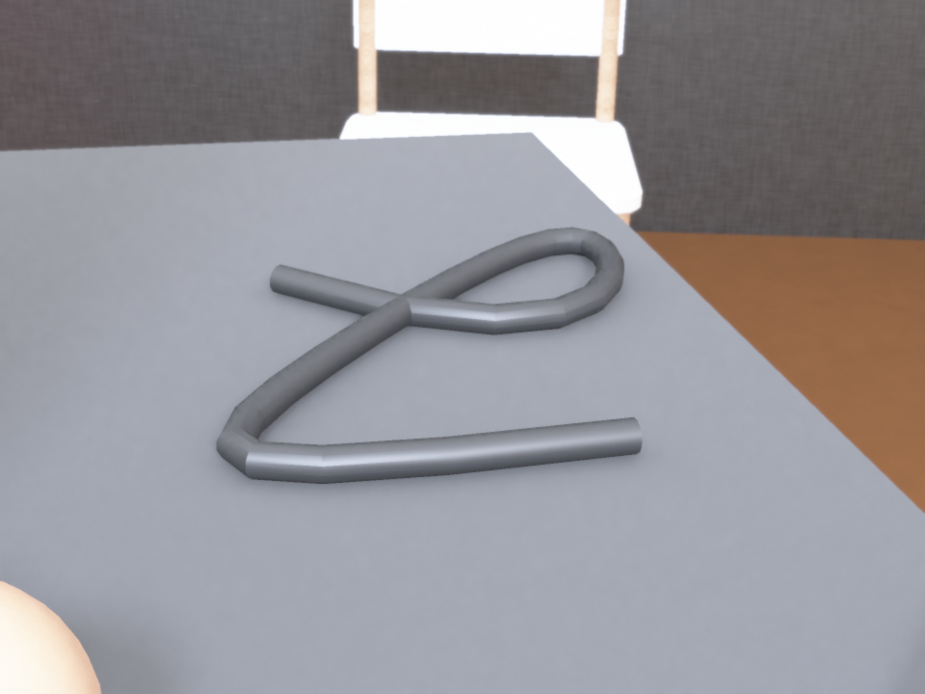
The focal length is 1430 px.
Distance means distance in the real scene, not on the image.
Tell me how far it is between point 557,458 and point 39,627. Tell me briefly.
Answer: Approximately 11.4 cm.
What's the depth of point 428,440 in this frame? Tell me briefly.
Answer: Close to 23.8 cm.
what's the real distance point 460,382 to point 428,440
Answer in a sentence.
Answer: It comes to 3.9 cm.
